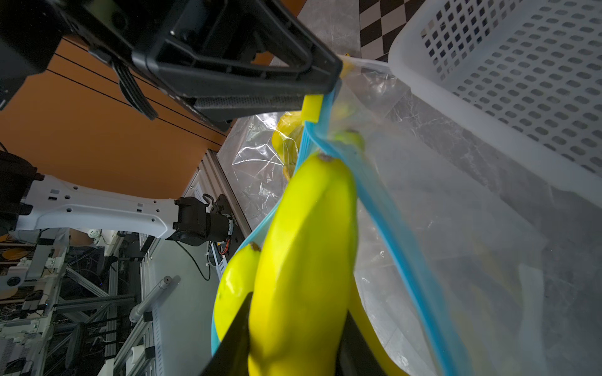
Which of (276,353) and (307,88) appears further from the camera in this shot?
(307,88)

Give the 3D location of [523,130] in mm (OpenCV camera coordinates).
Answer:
(257, -55, 236)

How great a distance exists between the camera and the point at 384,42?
13.33 inches

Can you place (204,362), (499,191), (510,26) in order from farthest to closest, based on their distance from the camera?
1. (204,362)
2. (510,26)
3. (499,191)

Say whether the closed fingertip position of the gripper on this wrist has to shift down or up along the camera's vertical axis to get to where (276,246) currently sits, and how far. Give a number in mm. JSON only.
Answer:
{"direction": "up", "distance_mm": 32}

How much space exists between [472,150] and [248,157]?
46.9 cm

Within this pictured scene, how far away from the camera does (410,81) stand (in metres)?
0.225

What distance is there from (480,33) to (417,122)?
0.116 meters

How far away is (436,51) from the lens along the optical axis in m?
0.264

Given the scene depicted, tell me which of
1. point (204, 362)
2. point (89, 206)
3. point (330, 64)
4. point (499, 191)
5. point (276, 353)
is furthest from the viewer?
point (204, 362)

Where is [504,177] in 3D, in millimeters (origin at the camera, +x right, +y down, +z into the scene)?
(239, -6, 239)

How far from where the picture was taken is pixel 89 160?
23.15 inches

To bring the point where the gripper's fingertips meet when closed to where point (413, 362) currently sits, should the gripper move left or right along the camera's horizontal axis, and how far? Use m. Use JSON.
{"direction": "right", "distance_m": 0.142}

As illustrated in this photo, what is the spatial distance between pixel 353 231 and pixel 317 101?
6.6 cm

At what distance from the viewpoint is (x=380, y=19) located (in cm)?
35.3

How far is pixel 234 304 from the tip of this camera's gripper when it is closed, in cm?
2.9

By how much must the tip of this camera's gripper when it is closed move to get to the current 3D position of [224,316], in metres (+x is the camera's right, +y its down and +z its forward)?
(-0.035, 0.009, 0.006)

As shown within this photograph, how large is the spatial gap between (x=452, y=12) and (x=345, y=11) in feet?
0.950

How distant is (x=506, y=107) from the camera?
9.87 inches

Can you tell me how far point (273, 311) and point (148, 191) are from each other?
2.720 ft

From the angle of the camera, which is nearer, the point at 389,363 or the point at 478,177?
the point at 389,363

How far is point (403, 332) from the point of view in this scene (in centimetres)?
26.5

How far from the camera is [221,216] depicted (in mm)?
532

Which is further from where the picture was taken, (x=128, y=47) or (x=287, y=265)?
(x=128, y=47)

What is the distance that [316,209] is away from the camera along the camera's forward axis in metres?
0.066

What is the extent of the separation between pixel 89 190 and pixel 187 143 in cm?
38.0

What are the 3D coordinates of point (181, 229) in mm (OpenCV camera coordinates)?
(-232, 87, 432)
